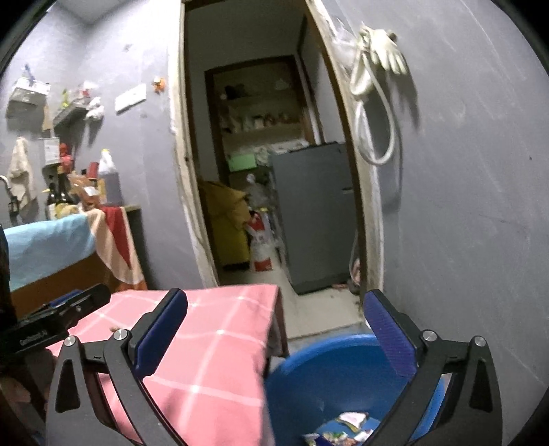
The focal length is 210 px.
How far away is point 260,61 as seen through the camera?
5.622 ft

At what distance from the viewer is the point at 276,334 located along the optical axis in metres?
0.47

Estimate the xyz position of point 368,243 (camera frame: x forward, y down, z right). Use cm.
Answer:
(84.5, 6.3, 41.5)

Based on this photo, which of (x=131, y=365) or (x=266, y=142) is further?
(x=266, y=142)

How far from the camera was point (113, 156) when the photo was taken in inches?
27.92

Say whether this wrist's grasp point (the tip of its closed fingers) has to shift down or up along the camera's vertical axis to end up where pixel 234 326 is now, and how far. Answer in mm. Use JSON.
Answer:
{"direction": "down", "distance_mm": 108}

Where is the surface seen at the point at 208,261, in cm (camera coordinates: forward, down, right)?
(83.8, 13.7, -26.2)

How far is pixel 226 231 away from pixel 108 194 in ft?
3.85

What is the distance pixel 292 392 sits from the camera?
0.30 meters

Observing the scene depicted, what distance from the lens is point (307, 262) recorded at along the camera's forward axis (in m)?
1.21

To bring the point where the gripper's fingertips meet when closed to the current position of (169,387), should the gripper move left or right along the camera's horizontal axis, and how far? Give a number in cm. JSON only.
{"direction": "left", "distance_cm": 12.2}

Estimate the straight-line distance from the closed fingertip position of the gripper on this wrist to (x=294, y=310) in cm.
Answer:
110.0

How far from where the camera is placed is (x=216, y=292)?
0.44 meters

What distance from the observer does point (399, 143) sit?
64.8 cm

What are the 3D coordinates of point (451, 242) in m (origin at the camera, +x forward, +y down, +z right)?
(0.467, 0.042, 0.543)

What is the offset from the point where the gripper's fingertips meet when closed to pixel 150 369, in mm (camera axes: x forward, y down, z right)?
(-70, 20, -50)

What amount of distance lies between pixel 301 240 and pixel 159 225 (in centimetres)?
74.8

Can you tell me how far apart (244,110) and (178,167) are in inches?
58.42

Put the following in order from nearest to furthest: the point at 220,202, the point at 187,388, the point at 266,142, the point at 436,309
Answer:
1. the point at 187,388
2. the point at 436,309
3. the point at 220,202
4. the point at 266,142

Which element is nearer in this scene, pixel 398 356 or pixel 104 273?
pixel 398 356

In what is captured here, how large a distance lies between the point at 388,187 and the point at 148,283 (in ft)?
3.68

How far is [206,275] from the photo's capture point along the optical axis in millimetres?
835

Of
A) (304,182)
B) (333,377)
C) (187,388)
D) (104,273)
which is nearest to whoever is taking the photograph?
(187,388)

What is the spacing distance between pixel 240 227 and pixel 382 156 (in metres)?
1.26

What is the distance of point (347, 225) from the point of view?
117.5 centimetres

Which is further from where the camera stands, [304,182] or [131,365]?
[304,182]

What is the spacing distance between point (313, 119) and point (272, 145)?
488 mm
